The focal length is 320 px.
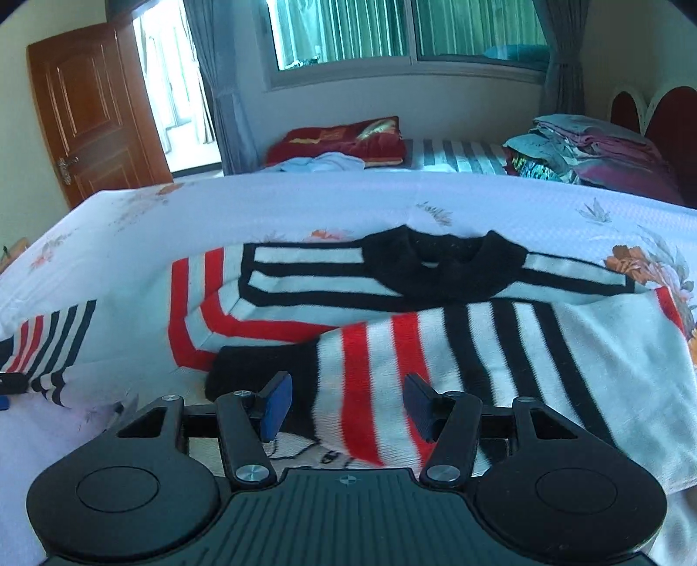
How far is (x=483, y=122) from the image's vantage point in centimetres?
144.0

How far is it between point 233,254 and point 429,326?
0.690 feet

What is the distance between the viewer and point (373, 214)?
0.366m

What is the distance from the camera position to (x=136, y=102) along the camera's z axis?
1761 millimetres

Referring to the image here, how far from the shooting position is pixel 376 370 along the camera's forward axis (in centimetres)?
20.0

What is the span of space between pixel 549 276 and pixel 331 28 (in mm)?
1994

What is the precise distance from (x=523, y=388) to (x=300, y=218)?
1.015 ft

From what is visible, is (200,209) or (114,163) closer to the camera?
(200,209)

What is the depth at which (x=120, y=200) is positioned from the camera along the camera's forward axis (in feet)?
1.857

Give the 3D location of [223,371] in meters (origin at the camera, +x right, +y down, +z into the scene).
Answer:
(-0.088, 0.050, 0.214)

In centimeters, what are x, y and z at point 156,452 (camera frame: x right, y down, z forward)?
(-4.2, 3.3, 5.6)

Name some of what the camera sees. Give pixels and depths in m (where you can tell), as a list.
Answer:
- window (404,31)
- wooden door (91,113)
- red pillow (348,139): 1.386 m
- bed (304,204): 0.412 m
- striped sweater (435,304): 0.245 m

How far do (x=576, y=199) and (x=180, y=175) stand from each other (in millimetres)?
3887

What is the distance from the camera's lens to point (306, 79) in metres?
1.522

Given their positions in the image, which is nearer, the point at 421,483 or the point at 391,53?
the point at 421,483

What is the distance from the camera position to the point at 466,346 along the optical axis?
204 mm

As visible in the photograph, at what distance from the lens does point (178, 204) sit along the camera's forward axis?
48.6 centimetres

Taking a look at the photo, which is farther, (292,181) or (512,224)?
(292,181)
